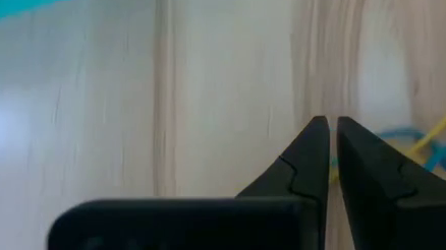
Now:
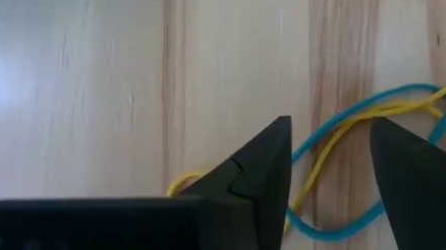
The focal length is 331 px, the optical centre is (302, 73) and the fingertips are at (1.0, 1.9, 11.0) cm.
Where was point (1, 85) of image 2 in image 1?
out of view
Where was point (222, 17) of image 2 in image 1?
[210, 70]
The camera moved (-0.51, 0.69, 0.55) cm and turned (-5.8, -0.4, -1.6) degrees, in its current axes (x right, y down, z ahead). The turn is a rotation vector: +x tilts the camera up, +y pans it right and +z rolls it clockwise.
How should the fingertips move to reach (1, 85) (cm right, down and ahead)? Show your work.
Match in image 1: out of view, so can't triangulate
Depth ≈ 13.2 cm
Right of the camera ≈ -12.2 cm
Down from the camera ≈ 0.5 cm
From the fingertips = (right, down, depth) − fingertips = (-12.2, 0.5, 13.2) − (1.0, 1.9, 11.0) = (-13.2, -1.4, 2.2) cm
Is that point where the fingertips would close? no
